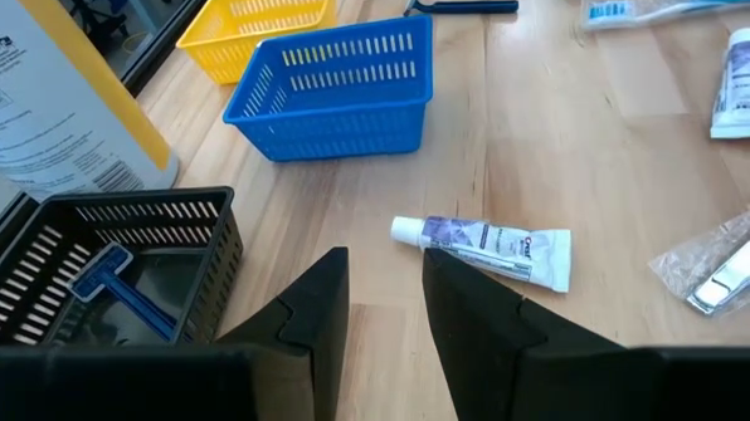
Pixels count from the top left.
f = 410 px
<question>What is the separation between the fingertips and the blue razor seen at 97,277?</question>
<answer>259 millimetres</answer>
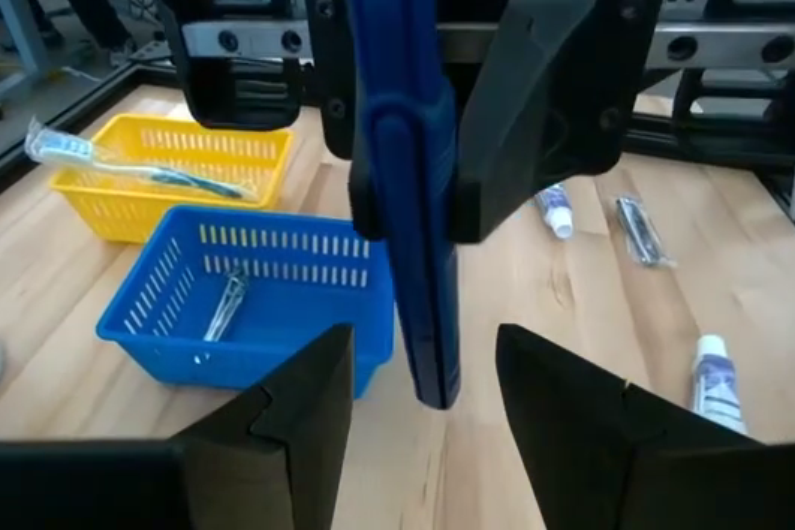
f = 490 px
<question>What is the separation between the fingertips and the blue basket seen at 318,270?</question>
<answer>242 millimetres</answer>
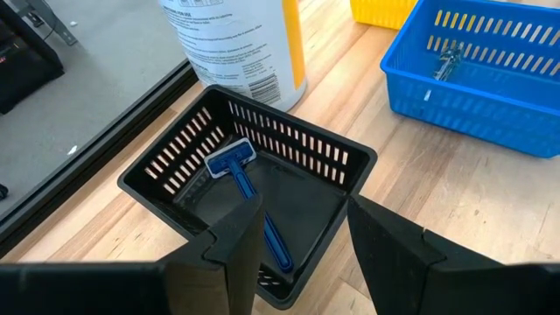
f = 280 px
<question>What is the separation between the fingertips and the blue basket seen at 494,101?</question>
<answer>168 millimetres</answer>
